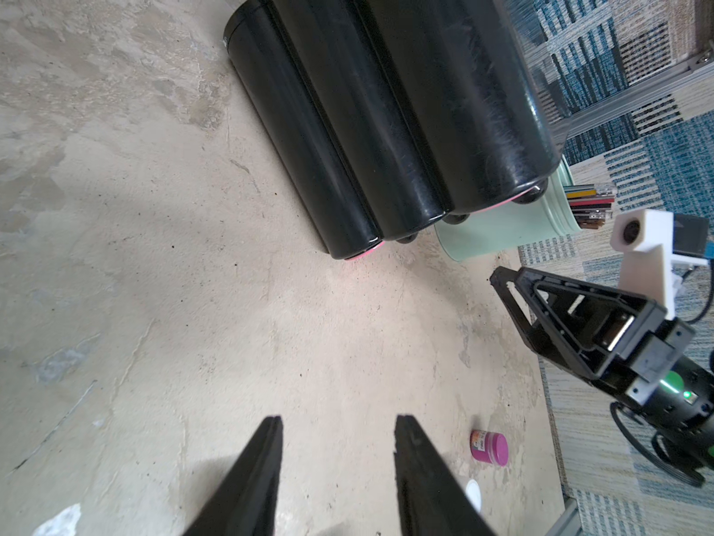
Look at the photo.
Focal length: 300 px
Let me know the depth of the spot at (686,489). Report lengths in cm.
51.8cm
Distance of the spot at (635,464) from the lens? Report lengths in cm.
55.6cm
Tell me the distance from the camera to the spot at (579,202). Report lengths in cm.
36.3cm
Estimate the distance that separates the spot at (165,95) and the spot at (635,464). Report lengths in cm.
83.7cm
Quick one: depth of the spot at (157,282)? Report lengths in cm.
17.9cm
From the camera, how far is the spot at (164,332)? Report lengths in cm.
17.7cm
